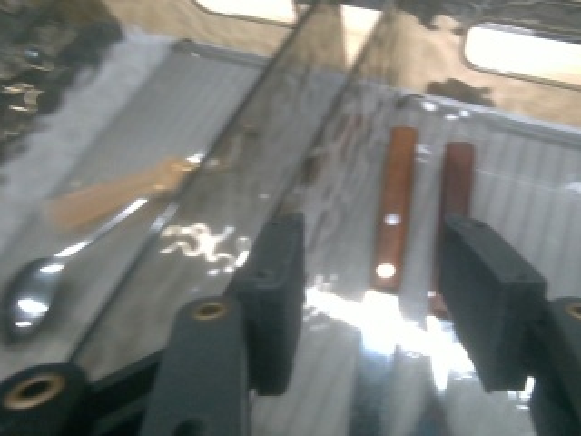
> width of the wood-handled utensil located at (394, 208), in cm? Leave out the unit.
1.5
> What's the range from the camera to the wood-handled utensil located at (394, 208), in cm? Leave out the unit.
20.1
